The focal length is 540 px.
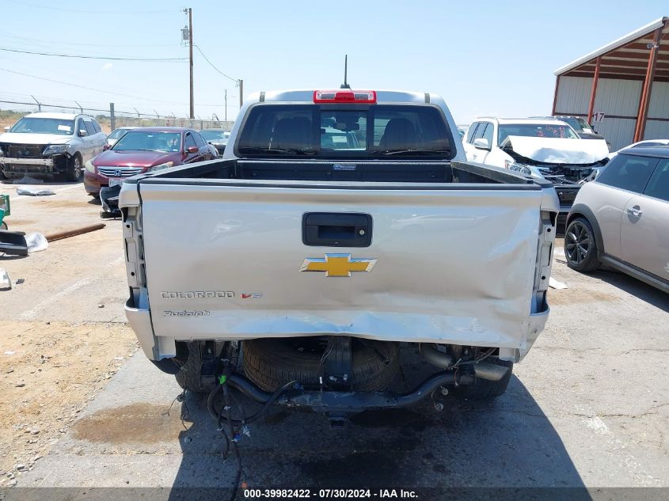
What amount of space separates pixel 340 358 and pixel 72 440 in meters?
1.93

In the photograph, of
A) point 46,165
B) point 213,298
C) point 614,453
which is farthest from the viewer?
point 46,165

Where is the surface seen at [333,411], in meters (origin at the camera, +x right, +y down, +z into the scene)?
(0.00, 0.84, 2.78)

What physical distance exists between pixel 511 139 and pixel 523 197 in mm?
9423

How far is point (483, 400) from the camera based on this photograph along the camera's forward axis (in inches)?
159

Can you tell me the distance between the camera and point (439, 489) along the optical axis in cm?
307

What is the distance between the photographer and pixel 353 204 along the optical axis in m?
2.62

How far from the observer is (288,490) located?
3047 mm

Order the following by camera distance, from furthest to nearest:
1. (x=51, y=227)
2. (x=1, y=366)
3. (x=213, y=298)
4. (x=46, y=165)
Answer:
1. (x=46, y=165)
2. (x=51, y=227)
3. (x=1, y=366)
4. (x=213, y=298)

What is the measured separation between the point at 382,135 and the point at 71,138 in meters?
14.6

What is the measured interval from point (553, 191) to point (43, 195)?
1402 centimetres

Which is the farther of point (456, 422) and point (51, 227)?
point (51, 227)

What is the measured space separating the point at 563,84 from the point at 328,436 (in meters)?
30.1

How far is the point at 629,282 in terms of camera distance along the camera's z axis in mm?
7301

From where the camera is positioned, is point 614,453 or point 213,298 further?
point 614,453

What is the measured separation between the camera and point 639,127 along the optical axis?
65.6ft

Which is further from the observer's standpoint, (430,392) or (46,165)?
(46,165)

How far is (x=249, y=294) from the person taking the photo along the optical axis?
2713mm

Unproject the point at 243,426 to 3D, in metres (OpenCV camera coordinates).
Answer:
(-0.48, 0.93, 2.86)

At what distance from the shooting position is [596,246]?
23.6ft

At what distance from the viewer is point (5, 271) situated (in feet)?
22.5

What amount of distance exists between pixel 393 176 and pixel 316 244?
2.14 metres

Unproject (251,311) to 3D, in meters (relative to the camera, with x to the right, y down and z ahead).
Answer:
(-0.43, 0.31, 2.76)
